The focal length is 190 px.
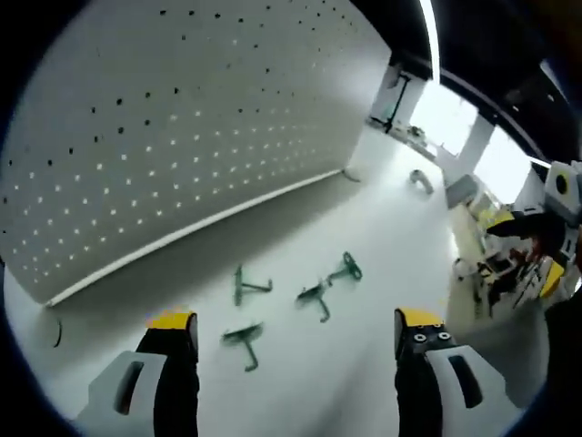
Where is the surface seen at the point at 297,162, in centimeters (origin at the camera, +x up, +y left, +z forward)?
(10.7, -0.7, 33.3)

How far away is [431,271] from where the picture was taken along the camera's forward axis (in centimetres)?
30.0

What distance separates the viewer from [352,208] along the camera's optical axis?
0.38 metres

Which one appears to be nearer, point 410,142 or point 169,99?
point 169,99

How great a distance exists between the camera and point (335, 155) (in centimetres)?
42.3

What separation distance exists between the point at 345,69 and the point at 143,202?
0.35 metres

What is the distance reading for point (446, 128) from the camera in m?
3.42

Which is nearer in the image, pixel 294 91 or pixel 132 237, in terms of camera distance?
pixel 132 237

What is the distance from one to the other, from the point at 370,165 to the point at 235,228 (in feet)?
1.82

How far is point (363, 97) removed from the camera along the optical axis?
0.34 meters

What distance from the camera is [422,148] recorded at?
258.0 centimetres

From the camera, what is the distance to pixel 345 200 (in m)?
0.40

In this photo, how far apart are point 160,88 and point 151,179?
9.0 centimetres

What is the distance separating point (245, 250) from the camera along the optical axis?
0.24 metres

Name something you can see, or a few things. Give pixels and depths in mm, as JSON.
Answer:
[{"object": "white table", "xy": [382, 264], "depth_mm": 285}, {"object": "perforated white panel", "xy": [173, 137], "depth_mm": 144}]

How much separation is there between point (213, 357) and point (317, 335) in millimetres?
110

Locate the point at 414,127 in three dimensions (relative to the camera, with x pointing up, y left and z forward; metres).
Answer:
(1.835, -2.340, 2.896)

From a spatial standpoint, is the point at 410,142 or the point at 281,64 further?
the point at 410,142
